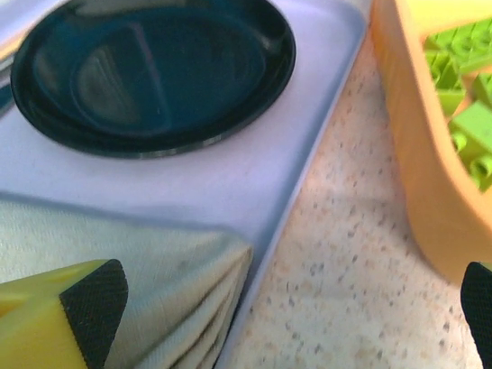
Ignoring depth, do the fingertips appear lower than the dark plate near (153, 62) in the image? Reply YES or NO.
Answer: YES
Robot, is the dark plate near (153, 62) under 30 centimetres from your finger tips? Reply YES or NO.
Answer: YES
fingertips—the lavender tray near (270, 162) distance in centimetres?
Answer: 8.9
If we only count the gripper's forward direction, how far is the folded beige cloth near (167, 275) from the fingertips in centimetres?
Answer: 1.9
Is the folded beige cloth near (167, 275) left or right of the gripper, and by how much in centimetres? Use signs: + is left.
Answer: 4.3
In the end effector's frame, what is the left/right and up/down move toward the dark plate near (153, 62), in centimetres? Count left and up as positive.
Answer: [8.1, 2.7]
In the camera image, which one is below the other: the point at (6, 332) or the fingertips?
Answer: the point at (6, 332)
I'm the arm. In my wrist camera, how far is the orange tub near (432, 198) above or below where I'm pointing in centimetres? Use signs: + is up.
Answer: 0.3
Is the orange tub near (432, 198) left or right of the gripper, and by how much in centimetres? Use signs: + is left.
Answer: -4.8
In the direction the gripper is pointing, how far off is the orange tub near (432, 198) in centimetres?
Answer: 3.5
